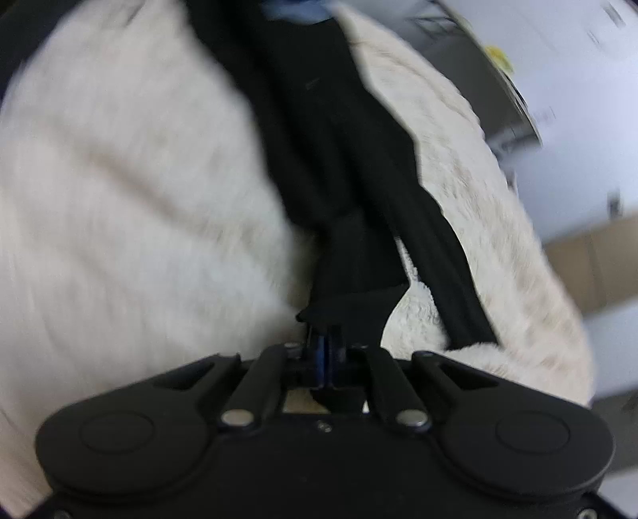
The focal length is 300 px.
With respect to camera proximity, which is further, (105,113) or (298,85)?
(298,85)

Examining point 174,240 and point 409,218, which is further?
point 409,218

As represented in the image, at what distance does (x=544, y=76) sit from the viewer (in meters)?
1.072

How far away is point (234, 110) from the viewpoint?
8.91 inches

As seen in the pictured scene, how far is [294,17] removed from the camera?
0.310 m

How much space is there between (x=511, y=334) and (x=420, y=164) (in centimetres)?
29.9

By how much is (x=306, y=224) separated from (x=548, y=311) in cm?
61.1

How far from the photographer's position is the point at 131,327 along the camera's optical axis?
14.1cm

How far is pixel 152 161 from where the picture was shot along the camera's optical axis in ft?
0.559

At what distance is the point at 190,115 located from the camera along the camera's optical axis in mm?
198

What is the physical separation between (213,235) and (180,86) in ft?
0.462

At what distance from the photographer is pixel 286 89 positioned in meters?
0.247

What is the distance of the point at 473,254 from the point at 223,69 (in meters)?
0.406

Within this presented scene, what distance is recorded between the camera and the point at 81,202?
0.130 metres

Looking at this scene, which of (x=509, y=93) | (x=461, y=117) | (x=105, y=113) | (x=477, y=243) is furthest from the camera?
(x=509, y=93)

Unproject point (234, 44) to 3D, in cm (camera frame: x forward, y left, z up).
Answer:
(24.0, 9.8, 23.2)

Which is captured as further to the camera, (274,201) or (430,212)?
(430,212)

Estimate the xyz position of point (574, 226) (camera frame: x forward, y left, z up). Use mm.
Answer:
(1165, -1311, 200)

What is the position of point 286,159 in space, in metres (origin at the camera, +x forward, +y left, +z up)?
(0.238, 0.034, 0.088)

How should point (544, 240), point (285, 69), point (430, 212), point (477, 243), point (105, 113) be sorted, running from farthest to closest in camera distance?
point (544, 240) > point (477, 243) > point (430, 212) > point (285, 69) > point (105, 113)

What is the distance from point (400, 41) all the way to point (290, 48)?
50.0 cm

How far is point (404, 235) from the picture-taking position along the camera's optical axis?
29.5cm

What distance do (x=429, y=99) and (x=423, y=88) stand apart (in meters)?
0.062
